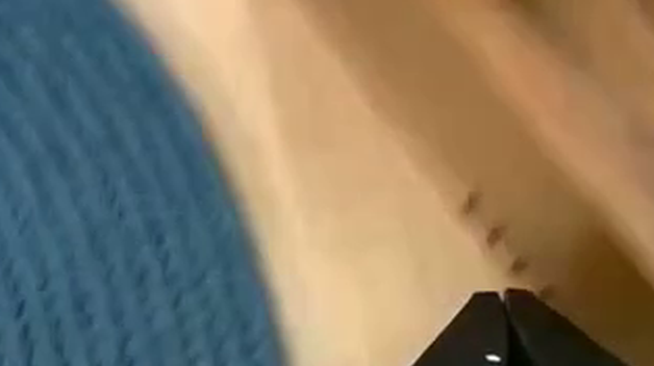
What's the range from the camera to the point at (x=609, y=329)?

That's 9.5cm.

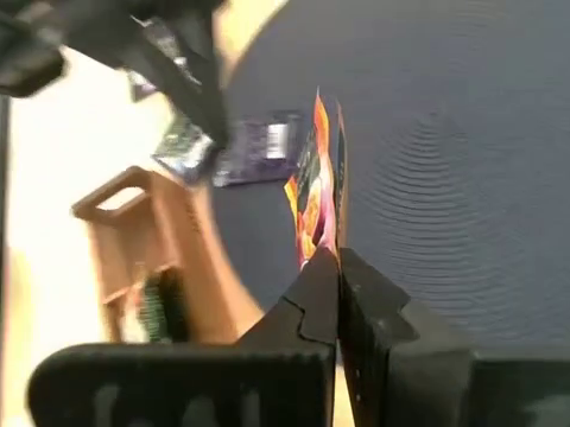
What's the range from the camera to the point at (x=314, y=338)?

That's 6.1cm.

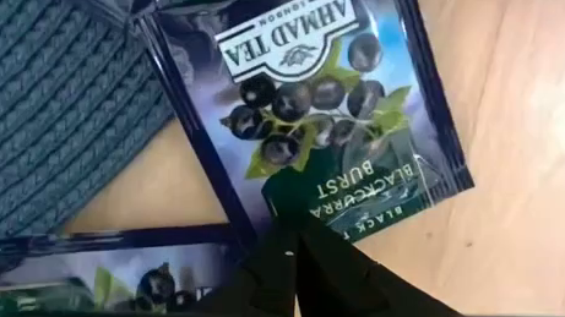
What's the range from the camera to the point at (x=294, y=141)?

That's 9.3cm.

